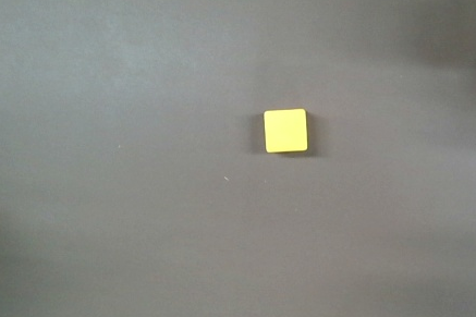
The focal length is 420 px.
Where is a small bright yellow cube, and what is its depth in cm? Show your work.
Pixel: (285, 125)
Opposite edges: (284, 110), (287, 152)
Size in the image = √((287 − 284)² + (152 − 110)²) = 42 px
Physical size ≈ 4.9 cm
Depth = focal length × physical size / size in the image = 420 × 4.9 / 42 = 49.0 cm
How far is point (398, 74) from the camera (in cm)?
54.1
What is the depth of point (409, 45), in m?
0.535
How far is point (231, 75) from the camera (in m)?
0.547
